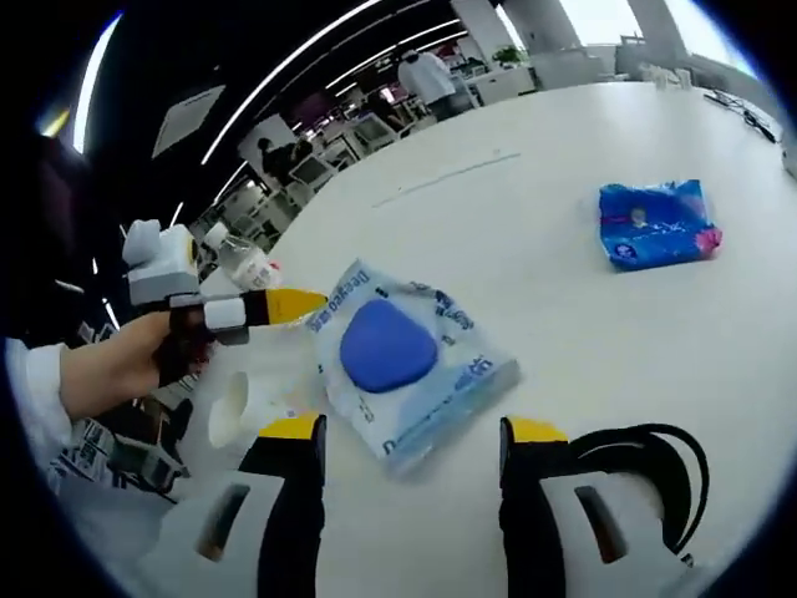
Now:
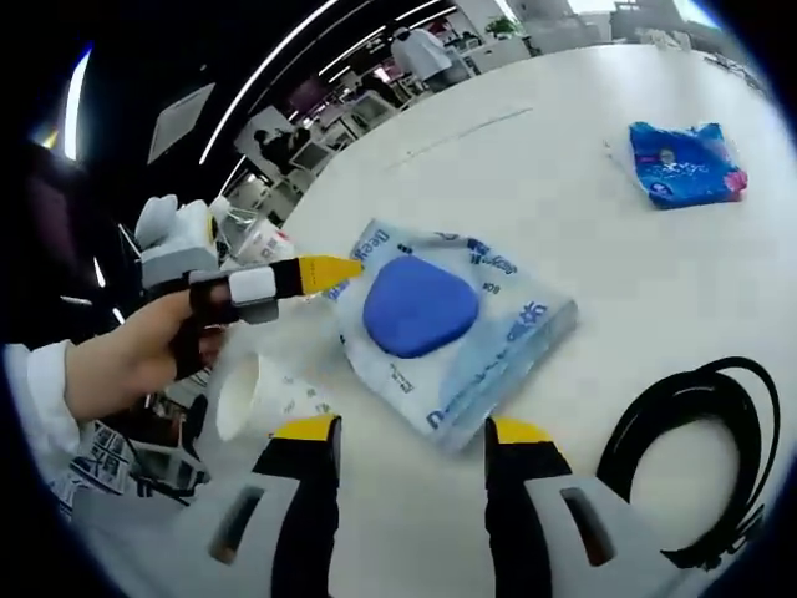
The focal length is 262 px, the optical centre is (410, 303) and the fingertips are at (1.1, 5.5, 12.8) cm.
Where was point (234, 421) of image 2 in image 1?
[225, 432]
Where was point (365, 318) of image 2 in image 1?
[341, 352]
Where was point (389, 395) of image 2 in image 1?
[355, 423]
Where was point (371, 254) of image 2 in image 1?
[352, 294]
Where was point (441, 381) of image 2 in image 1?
[397, 416]
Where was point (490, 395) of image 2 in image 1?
[434, 432]
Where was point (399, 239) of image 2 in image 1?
[377, 283]
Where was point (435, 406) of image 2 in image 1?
[390, 436]
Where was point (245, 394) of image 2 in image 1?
[236, 409]
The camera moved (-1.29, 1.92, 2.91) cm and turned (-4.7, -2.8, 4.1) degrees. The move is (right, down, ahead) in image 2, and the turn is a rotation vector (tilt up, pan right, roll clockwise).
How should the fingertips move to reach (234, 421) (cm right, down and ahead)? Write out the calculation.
Match in image 1: (225, 432)
Lens distortion: too large to triangulate
Depth ≈ 14.0 cm
Right of the camera ≈ -12.4 cm
Down from the camera ≈ 8.4 cm
From the fingertips = (right, down, depth) - fingertips = (-12.4, 8.4, 14.0) - (1.1, 5.5, 12.8) = (-13.5, 2.9, 1.2) cm
If I closed now, would that point be between the fingertips? no
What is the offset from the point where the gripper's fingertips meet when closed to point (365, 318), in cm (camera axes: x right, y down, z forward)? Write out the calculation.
Match in image 1: (341, 352)
Lens distortion: too large to triangulate
Depth ≈ 21.5 cm
Right of the camera = (x - centre x) * depth / focal length = (365 - 410) * 21.5 / 262 = -3.7 cm
Down from the camera = (y - centre y) * depth / focal length = (318 - 303) * 21.5 / 262 = 1.2 cm
From the fingertips = (right, down, depth) - fingertips = (-3.7, 1.2, 21.5) - (1.1, 5.5, 12.8) = (-4.8, -4.3, 8.7) cm
If I closed now, would that point be between the fingertips? no
